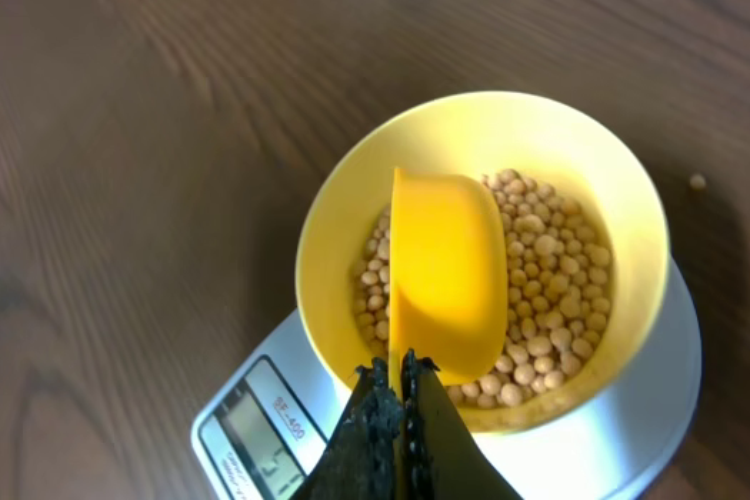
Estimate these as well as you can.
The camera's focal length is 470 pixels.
To touch the white scale at (x=646, y=413), the robot must shift its gripper 8.8 cm to the right, 4.6 cm down and 4.5 cm forward.
Laterally, the pale-yellow bowl at (x=617, y=200) lies away from the gripper tips by 7.5 cm to the right.
For the fingertips to be even with the pale-yellow bowl at (x=617, y=200), the arm must advance 7.0 cm.
The approach-axis offset between the TCP and the small yellow scoop at (x=447, y=272) is 2.7 cm.
Centering the claw on the small yellow scoop at (x=447, y=272) means moving it 1.5 cm to the right and 1.7 cm up.
